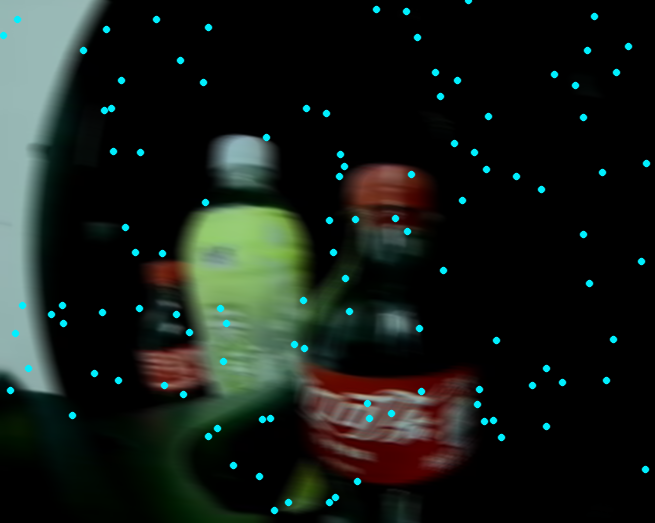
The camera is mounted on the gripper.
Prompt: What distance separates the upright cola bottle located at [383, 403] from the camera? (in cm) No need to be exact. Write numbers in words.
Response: six centimetres

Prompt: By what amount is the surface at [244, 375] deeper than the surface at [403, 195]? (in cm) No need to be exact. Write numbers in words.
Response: four centimetres

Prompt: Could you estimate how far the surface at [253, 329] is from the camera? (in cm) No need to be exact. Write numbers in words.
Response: eleven centimetres

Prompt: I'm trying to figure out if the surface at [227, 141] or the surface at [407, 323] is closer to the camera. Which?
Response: the surface at [407, 323]

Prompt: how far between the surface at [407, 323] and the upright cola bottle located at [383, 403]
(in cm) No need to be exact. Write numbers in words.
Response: two centimetres

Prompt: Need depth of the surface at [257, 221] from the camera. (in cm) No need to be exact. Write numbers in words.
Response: eleven centimetres

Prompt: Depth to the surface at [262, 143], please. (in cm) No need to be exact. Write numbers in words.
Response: thirteen centimetres

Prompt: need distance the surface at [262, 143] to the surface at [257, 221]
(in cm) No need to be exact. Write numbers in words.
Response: five centimetres

